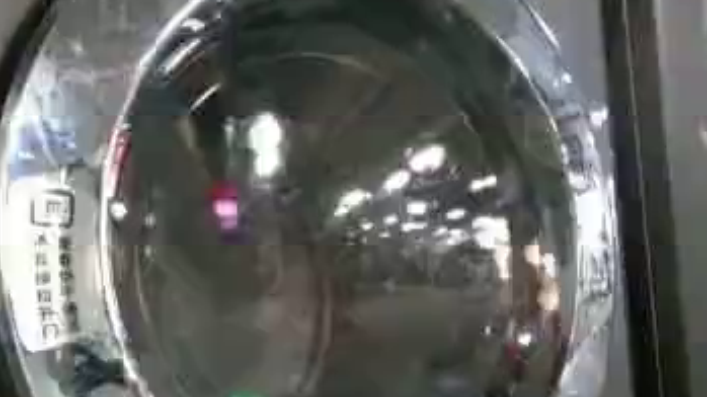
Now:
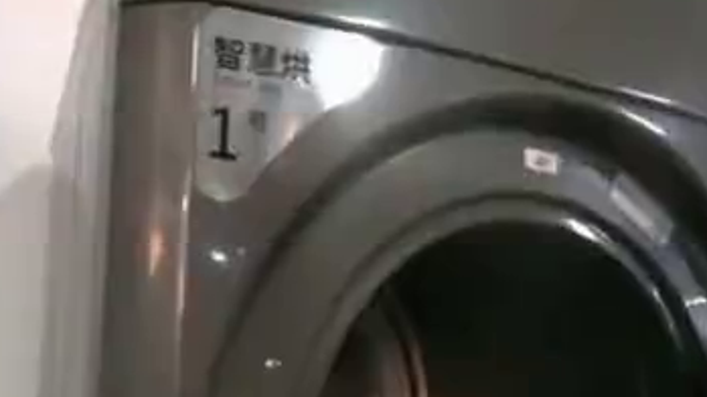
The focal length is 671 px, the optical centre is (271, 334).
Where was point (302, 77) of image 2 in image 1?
out of view
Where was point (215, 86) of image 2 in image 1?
out of view
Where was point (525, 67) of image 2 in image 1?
out of view
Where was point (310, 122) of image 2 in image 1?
out of view
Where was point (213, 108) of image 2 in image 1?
out of view
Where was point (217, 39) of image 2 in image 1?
out of view
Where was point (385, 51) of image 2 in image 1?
out of view
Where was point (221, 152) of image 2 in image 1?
out of view
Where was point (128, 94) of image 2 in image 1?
out of view
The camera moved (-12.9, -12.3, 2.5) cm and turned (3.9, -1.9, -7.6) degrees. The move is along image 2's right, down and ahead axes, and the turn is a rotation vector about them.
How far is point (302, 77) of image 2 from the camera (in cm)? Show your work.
In image 1: out of view, so can't triangulate
Depth by eye ≈ 43.6 cm
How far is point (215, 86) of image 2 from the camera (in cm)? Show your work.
In image 1: out of view, so can't triangulate
Depth by eye ≈ 41.9 cm
